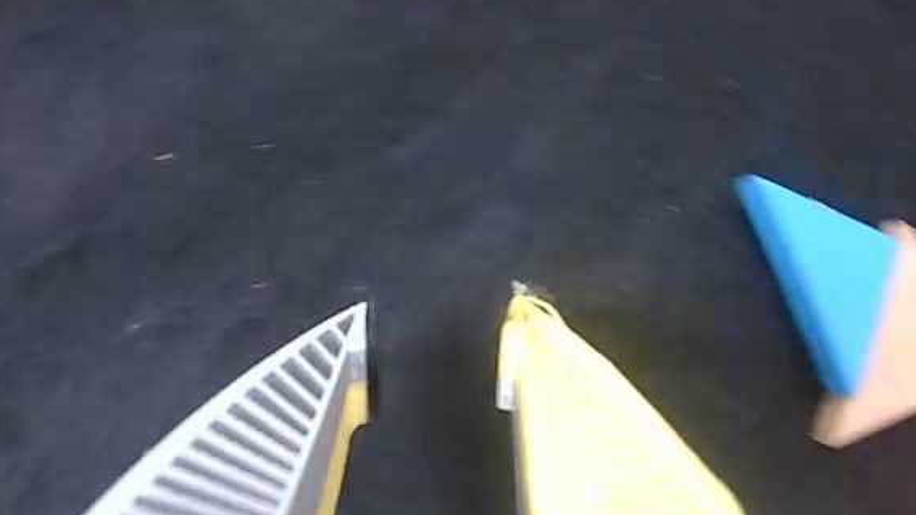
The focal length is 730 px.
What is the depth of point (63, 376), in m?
0.15
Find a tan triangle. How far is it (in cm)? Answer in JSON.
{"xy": [905, 378], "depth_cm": 15.4}
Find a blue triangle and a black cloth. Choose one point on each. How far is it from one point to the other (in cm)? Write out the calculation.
Blue triangle: at (829, 260), depth ≈ 15.3 cm
Black cloth: at (249, 86), depth ≈ 15.2 cm
Gap in the image plane ≈ 12.6 cm
Depth gap = 15.3 - 15.2 = 0.1 cm
Straight-line distance = √(gap in the image plane² + depth gap²) = √(12.6² + 0.1²) = 12.6 cm
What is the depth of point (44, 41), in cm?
15.1
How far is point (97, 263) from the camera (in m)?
0.15
